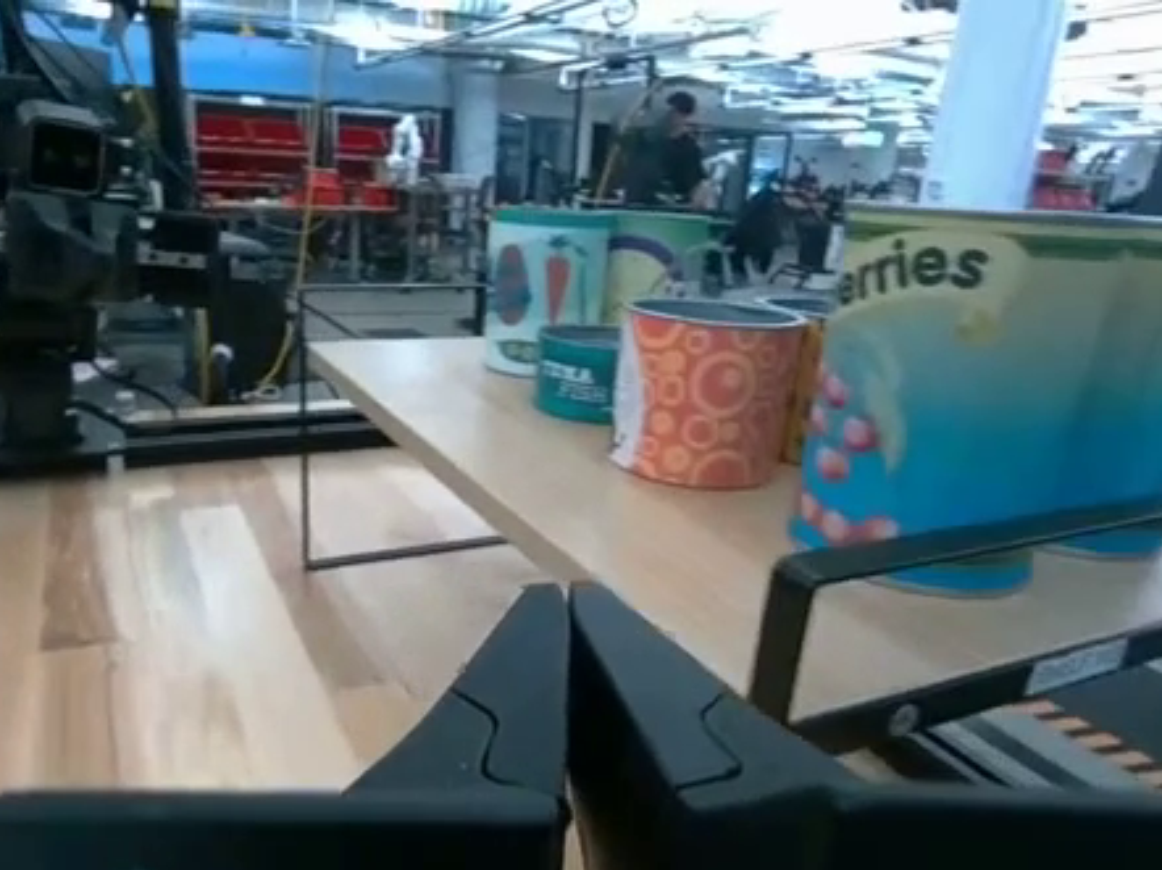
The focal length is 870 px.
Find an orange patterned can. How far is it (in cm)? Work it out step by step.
Position in the image: (708, 392)
Opposite edges: (615, 376), (792, 398)
Span in pixels = √((792 − 615)² + (398 − 376)²) = 178 px
Physical span ≈ 6.2 cm
Depth = focal length × physical span ÷ span in pixels = 870 × 6.2 ÷ 178 = 30.3 cm
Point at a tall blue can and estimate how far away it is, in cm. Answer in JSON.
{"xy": [1018, 395], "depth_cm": 21.8}
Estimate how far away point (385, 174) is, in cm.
396.3
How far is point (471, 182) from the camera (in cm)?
399.5
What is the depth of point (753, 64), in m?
3.823
